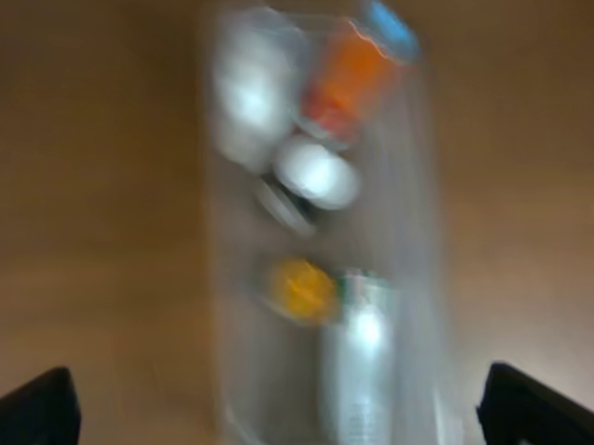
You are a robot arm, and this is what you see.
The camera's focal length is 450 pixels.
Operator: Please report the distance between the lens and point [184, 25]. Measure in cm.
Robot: 38.3 cm.
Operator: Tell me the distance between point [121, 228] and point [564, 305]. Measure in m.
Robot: 0.394 m.
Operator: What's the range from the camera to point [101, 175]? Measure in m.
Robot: 0.348 m.
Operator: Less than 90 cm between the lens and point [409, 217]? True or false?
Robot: True.
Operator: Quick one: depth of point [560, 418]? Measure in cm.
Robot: 7.1 cm.
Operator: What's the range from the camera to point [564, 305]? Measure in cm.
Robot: 41.1 cm.
